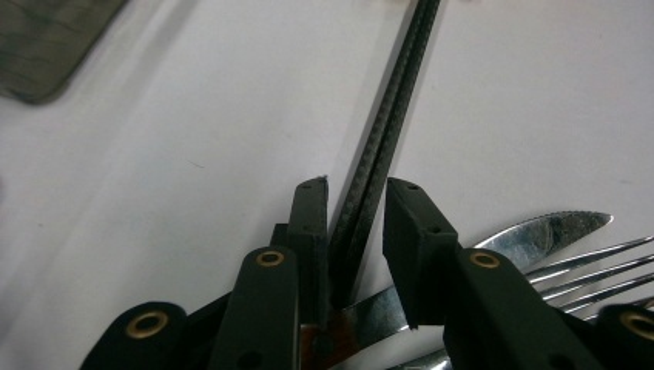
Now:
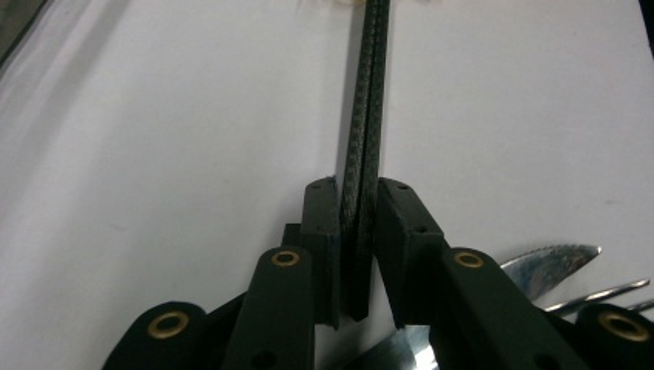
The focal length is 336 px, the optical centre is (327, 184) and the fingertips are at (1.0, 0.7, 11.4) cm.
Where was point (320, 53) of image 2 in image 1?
[373, 36]
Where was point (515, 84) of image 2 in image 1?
[542, 76]
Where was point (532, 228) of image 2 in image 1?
[552, 196]
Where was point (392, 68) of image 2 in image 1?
[432, 55]
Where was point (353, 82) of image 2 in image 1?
[391, 69]
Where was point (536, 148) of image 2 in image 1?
[557, 132]
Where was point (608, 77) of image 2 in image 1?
[629, 76]
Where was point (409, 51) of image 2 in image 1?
[450, 41]
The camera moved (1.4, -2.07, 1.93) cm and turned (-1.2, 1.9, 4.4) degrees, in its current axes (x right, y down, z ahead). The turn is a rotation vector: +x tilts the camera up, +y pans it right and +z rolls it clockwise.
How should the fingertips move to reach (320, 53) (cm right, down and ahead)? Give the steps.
In image 1: (373, 36)
Lens distortion: small
Without the rotation = (373, 36) rotated by (1.2, -1.9, -4.4) degrees = (350, 25)
Shift in x = 350 - 320 = 30 px
Pixels from centre = 350 - 327 = 23 px
Depth = (focal length * move right - pixels from centre * move ahead) / shift = (336 * 1.4 - 23 * 1.93) / 30 = (470.4 - 44.39) / 30 = 426.01 / 30 = 14.2 cm
Right of the camera = (x - centre x) * depth / focal length = (320 - 327) * 14.2 / 336 = -0.3 cm
Down from the camera = (y - centre y) * depth / focal length = (53 - 184) * 14.2 / 336 = -5.5 cm
From the fingertips = (right, down, depth) - fingertips = (-0.3, -5.5, 14.2) - (1.0, 0.7, 11.4) = (-1.3, -6.2, 2.8) cm
Between the fingers? no
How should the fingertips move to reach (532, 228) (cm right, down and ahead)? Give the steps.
In image 1: (552, 196)
Lens distortion: small
Without the rotation = (552, 196) rotated by (1.2, -1.9, -4.4) degrees = (536, 172)
Shift in y = 172 - 228 = -56 px
Pixels from centre = 172 - 184 = -12 px
Depth = (focal length * move down - pixels from centre * move ahead) / shift = (336 * (-2.07) - (-12) * 1.93) / (-56) = (-695.52 - (-23.16)) / (-56) = -672.36 / (-56) = 12.0 cm
Right of the camera = (x - centre x) * depth / focal length = (532 - 327) * 12.0 / 336 = 7.3 cm
Down from the camera = (y - centre y) * depth / focal length = (228 - 184) * 12.0 / 336 = 1.6 cm
From the fingertips = (right, down, depth) - fingertips = (7.3, 1.6, 12.0) - (1.0, 0.7, 11.4) = (6.3, 0.9, 0.6) cm
Between the fingers? no
